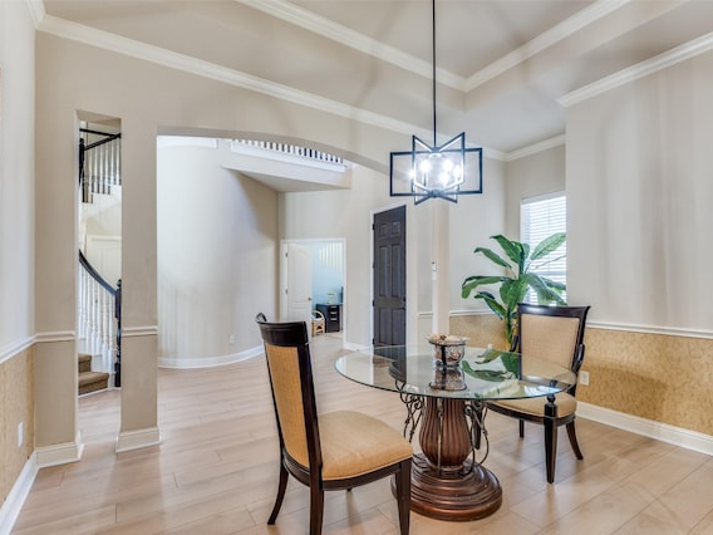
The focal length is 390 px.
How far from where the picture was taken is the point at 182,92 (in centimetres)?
298

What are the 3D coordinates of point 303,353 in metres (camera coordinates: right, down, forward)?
(-0.22, 0.35, 1.59)

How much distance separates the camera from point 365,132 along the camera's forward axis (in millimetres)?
3878

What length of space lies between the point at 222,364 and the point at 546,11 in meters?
5.51

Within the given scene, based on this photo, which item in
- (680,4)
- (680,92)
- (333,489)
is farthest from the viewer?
(680,92)

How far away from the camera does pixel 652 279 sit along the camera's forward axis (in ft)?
9.85

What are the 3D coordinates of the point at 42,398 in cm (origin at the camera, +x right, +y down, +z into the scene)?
(-204, 85, 251)

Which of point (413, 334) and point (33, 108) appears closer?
point (33, 108)

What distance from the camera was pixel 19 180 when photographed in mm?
2207

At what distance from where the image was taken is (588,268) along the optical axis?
3.44 meters

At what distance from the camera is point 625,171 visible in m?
3.18

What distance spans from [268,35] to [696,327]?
3720 mm

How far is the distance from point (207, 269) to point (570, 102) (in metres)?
4.95

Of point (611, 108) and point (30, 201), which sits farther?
point (611, 108)

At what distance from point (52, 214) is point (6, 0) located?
1187 mm

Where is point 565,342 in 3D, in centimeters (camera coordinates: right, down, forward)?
(151, 54, 277)

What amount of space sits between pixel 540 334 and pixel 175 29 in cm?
342

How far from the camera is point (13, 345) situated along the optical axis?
6.73ft

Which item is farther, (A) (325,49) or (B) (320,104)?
(B) (320,104)

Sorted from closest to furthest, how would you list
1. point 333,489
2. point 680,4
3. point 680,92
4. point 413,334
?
point 333,489, point 680,4, point 680,92, point 413,334

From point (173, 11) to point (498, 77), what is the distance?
2727 millimetres

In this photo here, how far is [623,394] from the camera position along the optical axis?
3.13 meters

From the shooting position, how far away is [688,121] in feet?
9.23
